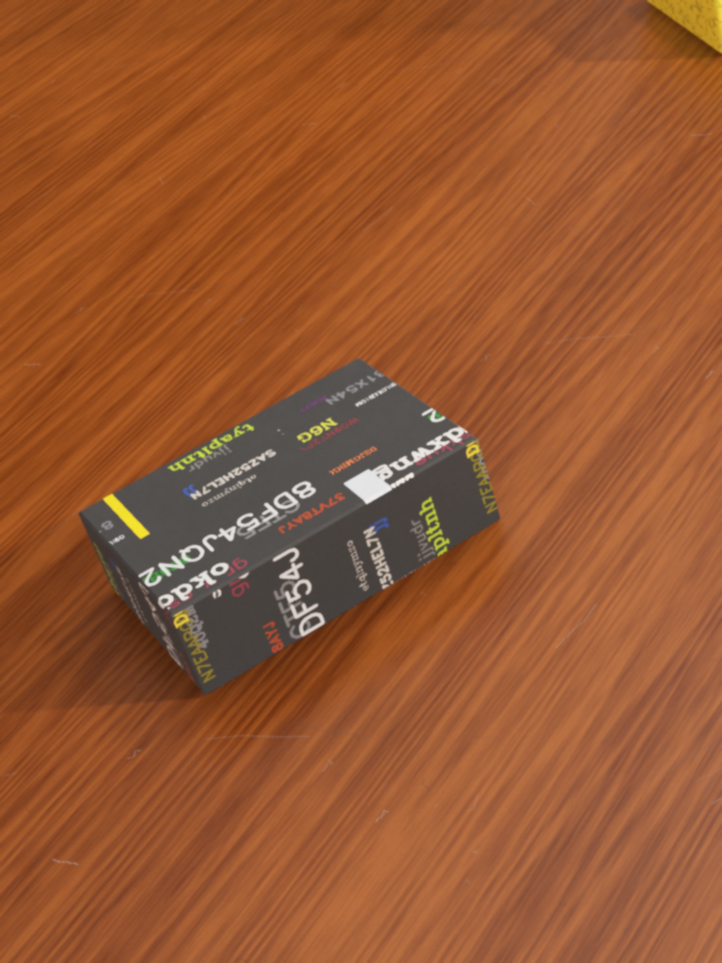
how far apart the spot at pixel (584, 303) and the box at (290, 520)
Answer in cm. Just the number.
Answer:
16.7
how far apart the spot at pixel (170, 43) and the spot at pixel (434, 480)
Answer in cm. Just the number.
Answer:
51.5
how far apart the spot at pixel (17, 513) and the spot at pixel (174, 488)
Answer in cm. Just the number.
Answer:
9.7
how far apart the spot at pixel (324, 837) and the spot at pixel (436, 522)
Answer in cm. Just the number.
Answer:
11.1
Find which of the spot at pixel (584, 303) and the box at (290, 520) lies farther from the camera.
Answer:
spot at pixel (584, 303)
